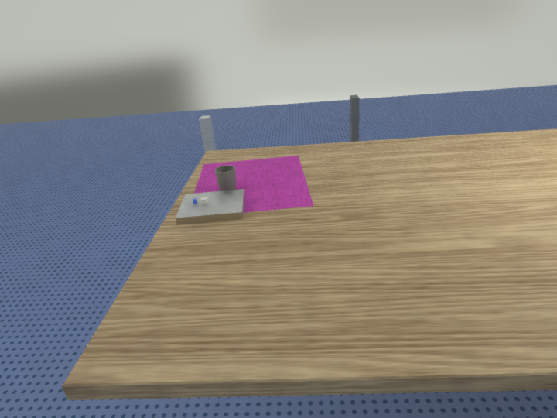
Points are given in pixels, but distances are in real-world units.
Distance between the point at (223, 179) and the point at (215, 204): 0.10 metres
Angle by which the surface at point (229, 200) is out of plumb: 90°
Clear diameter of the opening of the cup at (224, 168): 0.05 metres
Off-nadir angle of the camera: 63°
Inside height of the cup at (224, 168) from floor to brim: 0.05 metres
